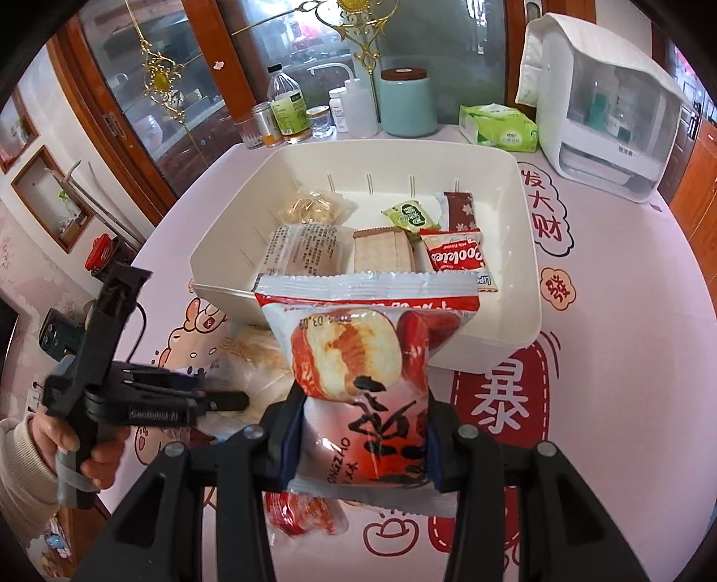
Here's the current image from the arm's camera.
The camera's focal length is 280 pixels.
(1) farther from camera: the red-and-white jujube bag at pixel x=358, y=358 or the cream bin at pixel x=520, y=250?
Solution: I'd go with the cream bin.
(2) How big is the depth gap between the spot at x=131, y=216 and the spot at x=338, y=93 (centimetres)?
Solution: Close to 60.0 cm.
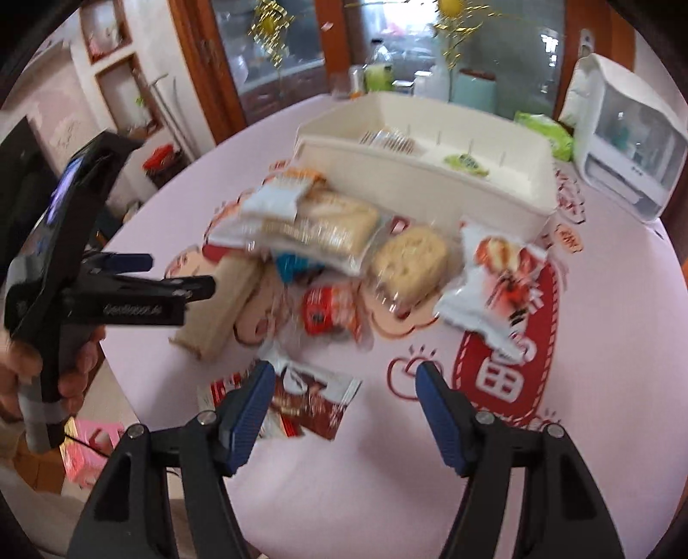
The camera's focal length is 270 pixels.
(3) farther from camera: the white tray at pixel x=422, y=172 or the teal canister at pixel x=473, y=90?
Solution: I'd go with the teal canister.
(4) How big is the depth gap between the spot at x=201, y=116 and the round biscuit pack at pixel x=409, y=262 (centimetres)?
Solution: Close to 80.1 cm.
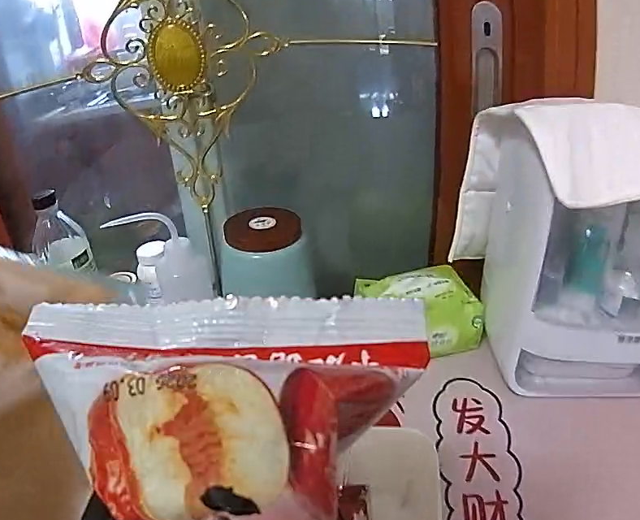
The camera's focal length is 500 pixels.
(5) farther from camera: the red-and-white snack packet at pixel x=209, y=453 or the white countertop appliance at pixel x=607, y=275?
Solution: I'd go with the white countertop appliance.
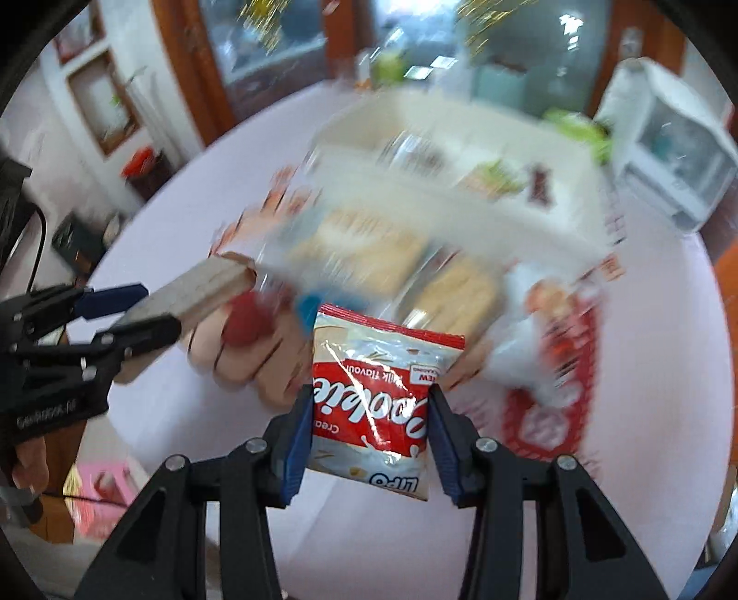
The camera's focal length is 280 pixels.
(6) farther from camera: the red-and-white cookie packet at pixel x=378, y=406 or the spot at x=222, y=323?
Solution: I'd go with the spot at x=222, y=323.
